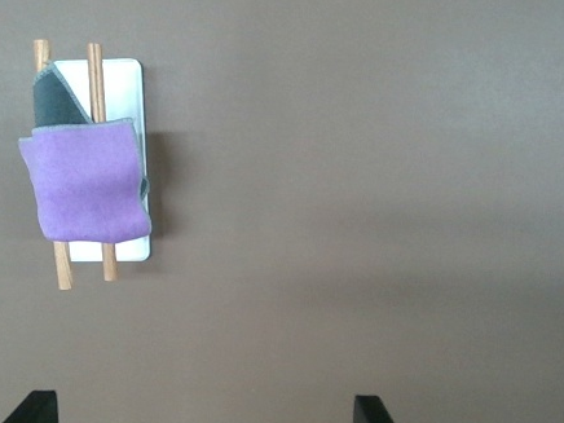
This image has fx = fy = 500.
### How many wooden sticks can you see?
There are two wooden sticks.

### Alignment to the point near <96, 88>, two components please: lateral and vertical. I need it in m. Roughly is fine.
0.13 left and 0.17 up

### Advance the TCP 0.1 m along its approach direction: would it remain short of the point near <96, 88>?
yes

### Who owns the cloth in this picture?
I can't tell from the photo who owns the cloth.

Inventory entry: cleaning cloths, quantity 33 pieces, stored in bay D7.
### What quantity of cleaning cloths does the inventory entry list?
33 pieces

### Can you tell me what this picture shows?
A purple and dark grey cloth is draped over two wooden sticks and a pale, rounded rectangular object on a plain brownish-grey surface, with two dark gripper tips at the bottom edge.

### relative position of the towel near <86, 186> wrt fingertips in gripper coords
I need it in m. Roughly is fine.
0.14 left, 0.08 up and 0.33 forward

